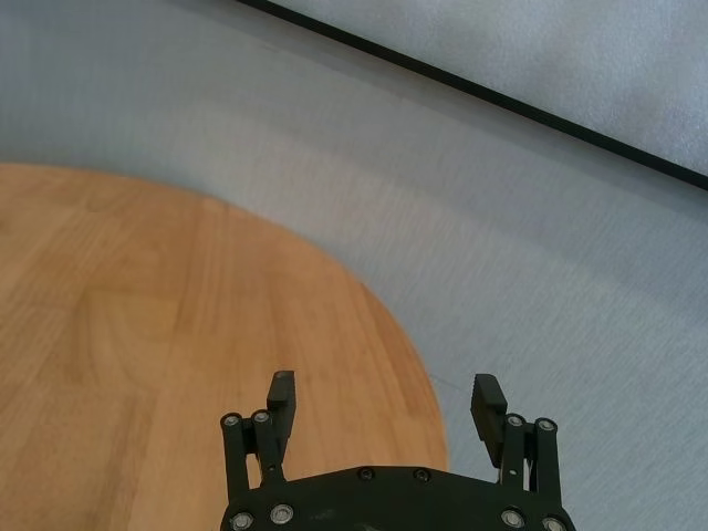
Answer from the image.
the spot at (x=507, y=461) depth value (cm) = 12.5
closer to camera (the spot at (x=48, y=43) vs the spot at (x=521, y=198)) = spot at (x=521, y=198)
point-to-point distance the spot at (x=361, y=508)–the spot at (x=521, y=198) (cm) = 45.6
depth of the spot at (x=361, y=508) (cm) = 9.9
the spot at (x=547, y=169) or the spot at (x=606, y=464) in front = spot at (x=547, y=169)
